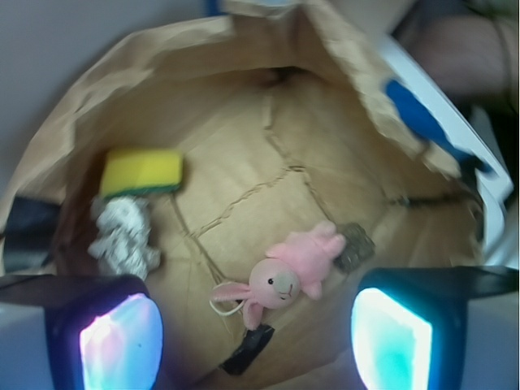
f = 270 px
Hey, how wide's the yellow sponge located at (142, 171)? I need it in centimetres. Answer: Something like 3.3 centimetres.
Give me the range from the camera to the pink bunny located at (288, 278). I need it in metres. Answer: Depth: 0.183 metres.
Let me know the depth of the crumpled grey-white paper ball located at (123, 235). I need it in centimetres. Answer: 17.7 centimetres.
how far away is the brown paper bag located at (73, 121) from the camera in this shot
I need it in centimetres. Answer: I'd estimate 13.4 centimetres.
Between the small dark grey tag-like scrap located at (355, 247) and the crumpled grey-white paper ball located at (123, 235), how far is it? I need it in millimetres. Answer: ~166 millimetres
